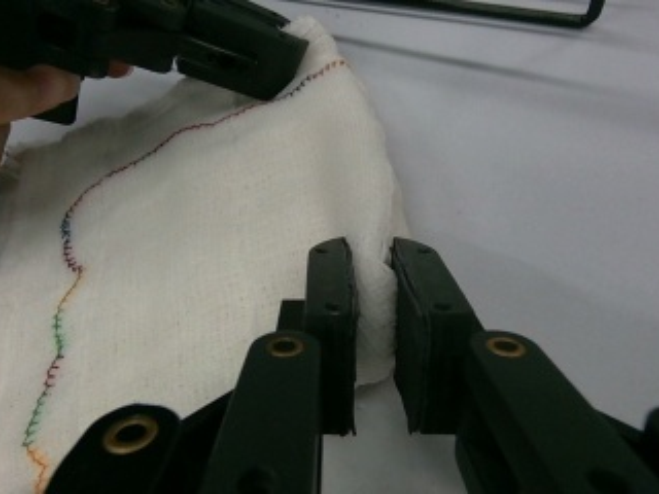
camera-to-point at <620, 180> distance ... 12.1 cm.
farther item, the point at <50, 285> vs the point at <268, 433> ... The point at <50, 285>.
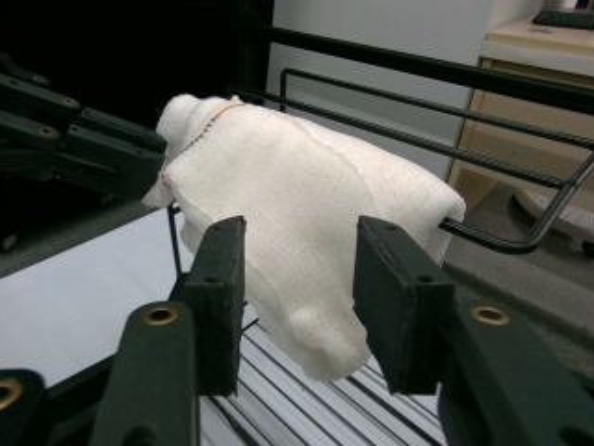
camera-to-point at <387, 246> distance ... 8.7 cm.
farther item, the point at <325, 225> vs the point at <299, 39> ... The point at <299, 39>.
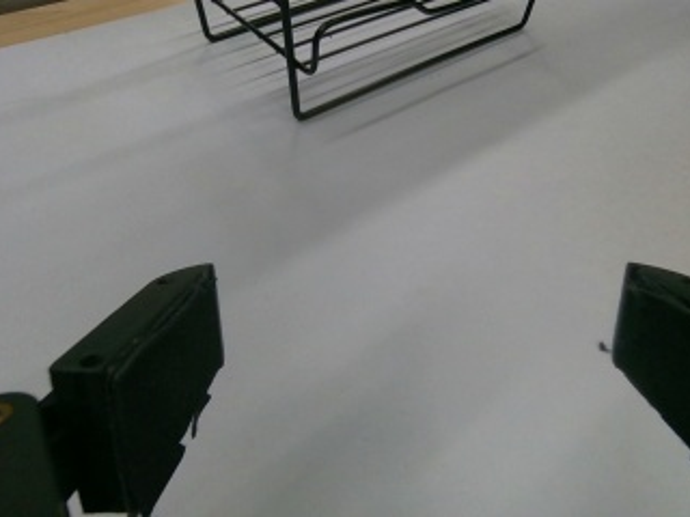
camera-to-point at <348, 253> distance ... 20.6 cm.
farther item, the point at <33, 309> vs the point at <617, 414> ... The point at <33, 309>.
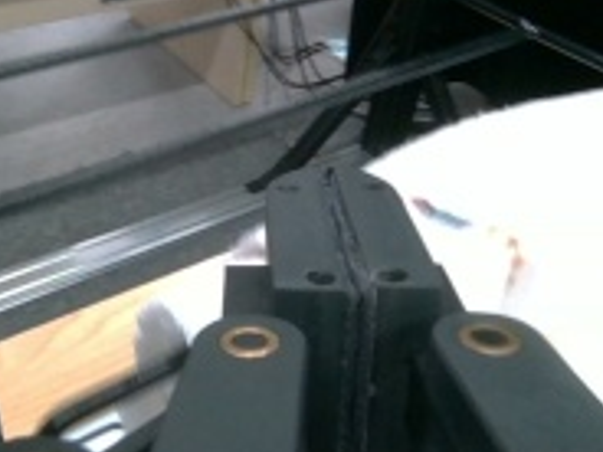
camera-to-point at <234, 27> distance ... 172.3 cm.
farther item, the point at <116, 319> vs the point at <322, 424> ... The point at <116, 319>.
